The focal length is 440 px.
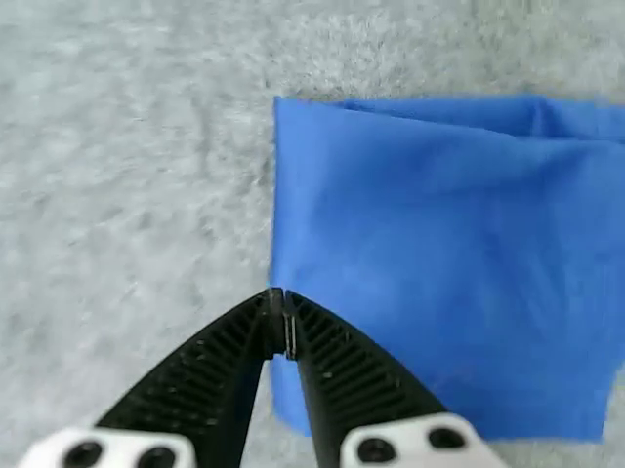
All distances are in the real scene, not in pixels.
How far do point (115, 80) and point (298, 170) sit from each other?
0.104m

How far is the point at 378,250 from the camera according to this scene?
0.215m

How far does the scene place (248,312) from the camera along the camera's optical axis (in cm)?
12.1

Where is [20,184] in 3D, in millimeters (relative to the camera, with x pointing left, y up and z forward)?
(142, 23, 225)

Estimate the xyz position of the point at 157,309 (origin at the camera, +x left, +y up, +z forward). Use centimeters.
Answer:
(7.5, -4.2, 23.1)

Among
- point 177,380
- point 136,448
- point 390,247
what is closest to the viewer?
point 136,448

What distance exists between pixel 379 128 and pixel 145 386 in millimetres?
153

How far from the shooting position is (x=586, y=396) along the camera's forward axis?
23.4 centimetres

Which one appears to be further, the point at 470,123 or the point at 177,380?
the point at 470,123

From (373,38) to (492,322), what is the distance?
0.158m

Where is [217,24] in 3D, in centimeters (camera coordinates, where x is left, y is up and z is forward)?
(4.3, 10.4, 22.5)

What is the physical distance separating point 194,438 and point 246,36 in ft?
0.656

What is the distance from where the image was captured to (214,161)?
228mm

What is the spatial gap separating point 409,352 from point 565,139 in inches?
5.14

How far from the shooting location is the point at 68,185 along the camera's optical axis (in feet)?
0.741

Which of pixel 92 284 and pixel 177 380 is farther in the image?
pixel 92 284

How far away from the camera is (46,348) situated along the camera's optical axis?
0.755 ft

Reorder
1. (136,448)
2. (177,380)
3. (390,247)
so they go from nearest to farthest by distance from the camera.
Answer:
(136,448) < (177,380) < (390,247)

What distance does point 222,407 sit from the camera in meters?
0.086

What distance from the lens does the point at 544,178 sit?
22.3 cm

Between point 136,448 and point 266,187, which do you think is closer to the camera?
point 136,448

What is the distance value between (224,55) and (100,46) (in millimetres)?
62

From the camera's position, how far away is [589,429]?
0.236m
